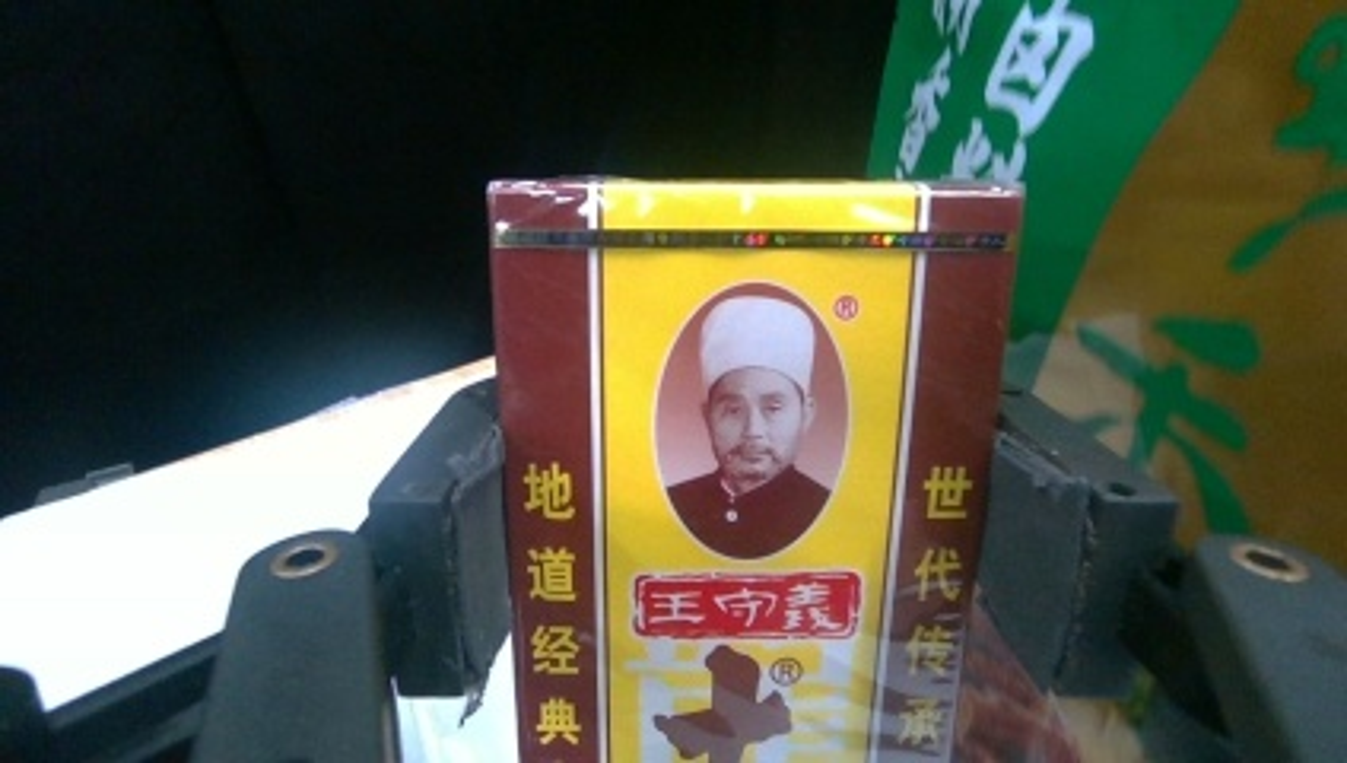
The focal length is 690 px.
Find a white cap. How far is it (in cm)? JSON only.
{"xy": [754, 329], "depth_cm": 7.7}
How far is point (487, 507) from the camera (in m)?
0.076
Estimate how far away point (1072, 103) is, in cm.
10.9
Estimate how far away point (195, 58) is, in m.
0.832
